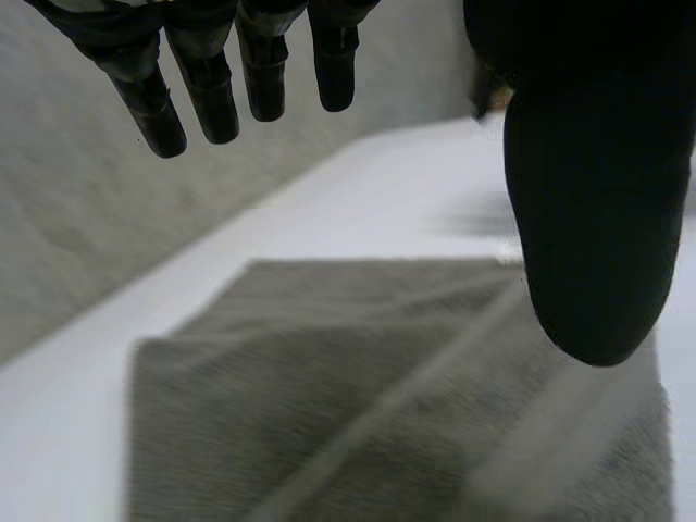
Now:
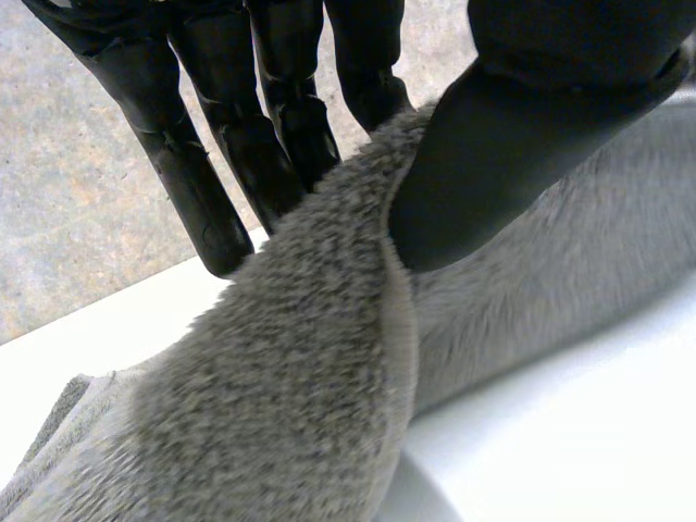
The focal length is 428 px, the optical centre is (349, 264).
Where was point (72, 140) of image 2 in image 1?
out of view
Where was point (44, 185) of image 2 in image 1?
out of view
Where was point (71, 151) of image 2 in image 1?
out of view
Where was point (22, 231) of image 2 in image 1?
out of view
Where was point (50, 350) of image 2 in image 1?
out of view
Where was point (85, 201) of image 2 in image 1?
out of view
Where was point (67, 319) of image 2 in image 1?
out of view
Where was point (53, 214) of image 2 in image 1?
out of view
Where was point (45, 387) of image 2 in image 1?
out of view
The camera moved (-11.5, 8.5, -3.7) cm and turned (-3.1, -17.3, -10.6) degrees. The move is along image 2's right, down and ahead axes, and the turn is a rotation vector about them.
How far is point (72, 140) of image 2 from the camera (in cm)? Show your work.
In image 1: out of view, so can't triangulate
Depth by eye ≈ 58.1 cm
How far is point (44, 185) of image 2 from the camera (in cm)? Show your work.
In image 1: out of view, so can't triangulate
Depth by eye ≈ 58.0 cm
